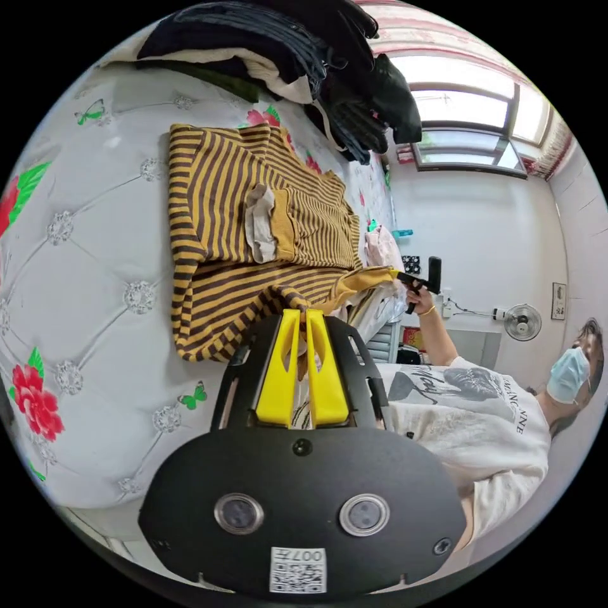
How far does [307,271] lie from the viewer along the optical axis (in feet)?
1.273

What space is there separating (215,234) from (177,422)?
241 millimetres

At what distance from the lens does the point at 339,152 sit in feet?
1.910

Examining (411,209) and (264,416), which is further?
(411,209)

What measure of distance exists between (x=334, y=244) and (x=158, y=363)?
1.452ft

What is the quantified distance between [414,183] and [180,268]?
106.88 inches

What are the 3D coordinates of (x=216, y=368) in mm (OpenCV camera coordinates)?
(-125, 83, 218)

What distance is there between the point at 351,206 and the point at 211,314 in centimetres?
71.2

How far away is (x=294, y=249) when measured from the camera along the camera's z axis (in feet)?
1.040

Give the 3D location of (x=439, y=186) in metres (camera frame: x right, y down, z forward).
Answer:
(1.676, -1.533, 1.533)

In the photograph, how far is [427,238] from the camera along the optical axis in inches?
70.43

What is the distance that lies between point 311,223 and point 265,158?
0.169 meters

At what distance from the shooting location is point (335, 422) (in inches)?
2.40

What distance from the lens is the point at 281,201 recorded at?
26.8 centimetres

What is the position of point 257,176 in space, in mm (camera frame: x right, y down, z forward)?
(-81, -216, 238)

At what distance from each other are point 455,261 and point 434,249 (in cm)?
28.7

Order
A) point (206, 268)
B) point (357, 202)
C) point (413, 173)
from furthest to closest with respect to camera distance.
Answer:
point (413, 173) > point (357, 202) > point (206, 268)

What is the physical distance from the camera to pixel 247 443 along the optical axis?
0.046 m

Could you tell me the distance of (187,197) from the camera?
16.0cm

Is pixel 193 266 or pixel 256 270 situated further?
pixel 256 270

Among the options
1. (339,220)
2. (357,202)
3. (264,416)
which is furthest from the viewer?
(357,202)

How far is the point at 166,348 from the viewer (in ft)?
0.537

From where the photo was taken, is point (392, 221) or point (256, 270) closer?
point (256, 270)
